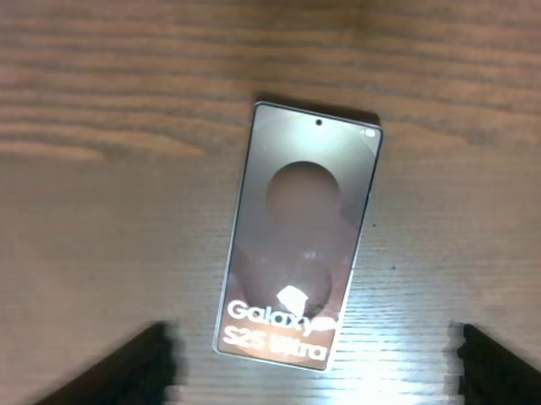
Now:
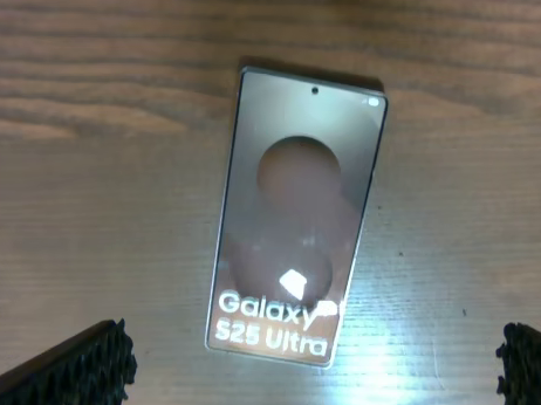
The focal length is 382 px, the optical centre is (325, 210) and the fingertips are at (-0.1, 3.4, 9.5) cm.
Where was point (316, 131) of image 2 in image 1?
[319, 157]
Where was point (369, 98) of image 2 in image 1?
[366, 130]
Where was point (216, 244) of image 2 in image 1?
[227, 256]
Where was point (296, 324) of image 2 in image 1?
[298, 331]
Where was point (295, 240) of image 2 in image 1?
[298, 254]
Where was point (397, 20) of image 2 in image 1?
[393, 62]
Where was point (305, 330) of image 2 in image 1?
[305, 336]
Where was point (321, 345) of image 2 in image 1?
[320, 351]
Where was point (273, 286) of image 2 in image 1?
[278, 295]
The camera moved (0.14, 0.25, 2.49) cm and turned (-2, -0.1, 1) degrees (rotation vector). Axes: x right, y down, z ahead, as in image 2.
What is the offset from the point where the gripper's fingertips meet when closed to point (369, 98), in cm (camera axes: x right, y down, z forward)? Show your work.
Match in image 1: (366, 130)
Lens distortion: small
Corrected for the turn = (366, 130) rotated by (2, 0.1, -1) degrees = (365, 115)
Disparity in y = 115 - 98 = 17 px
Pixels from centre = 115 - 210 = -95 px
Depth = (focal length * move down - pixels from centre * move ahead) / disparity = (382 * 0.25 - (-95) * 2.49) / 17 = (95.5 - (-236.55)) / 17 = 332.05 / 17 = 19.5 cm
Right of the camera = (x - centre x) * depth / focal length = (369 - 325) * 19.5 / 382 = 2.2 cm
Down from the camera = (y - centre y) * depth / focal length = (98 - 210) * 19.5 / 382 = -5.7 cm
From the fingertips = (right, down, depth) - fingertips = (2.2, -5.7, 19.5) - (-0.1, 3.4, 9.5) = (2.3, -9.1, 10.0) cm
Would the fingertips close on that exact spot? no
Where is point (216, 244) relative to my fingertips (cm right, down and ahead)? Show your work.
Match in image 1: (227, 256)
Lens distortion: small
Corrected for the turn = (227, 256) rotated by (2, 0.1, -1) degrees = (229, 244)
Disparity in x = 229 - 216 = 13 px
Pixels from centre = 229 - 325 = -96 px
Depth = (focal length * move right - pixels from centre * move ahead) / disparity = (382 * 0.14 - (-96) * 2.49) / 13 = (53.48 - (-239.04)) / 13 = 292.52 / 13 = 22.5 cm
Right of the camera = (x - centre x) * depth / focal length = (216 - 325) * 22.5 / 382 = -6.4 cm
Down from the camera = (y - centre y) * depth / focal length = (244 - 210) * 22.5 / 382 = 2.0 cm
From the fingertips = (right, down, depth) - fingertips = (-6.4, 2.0, 22.5) - (-0.1, 3.4, 9.5) = (-6.3, -1.4, 13.0) cm
Would the fingertips close on that exact spot? no
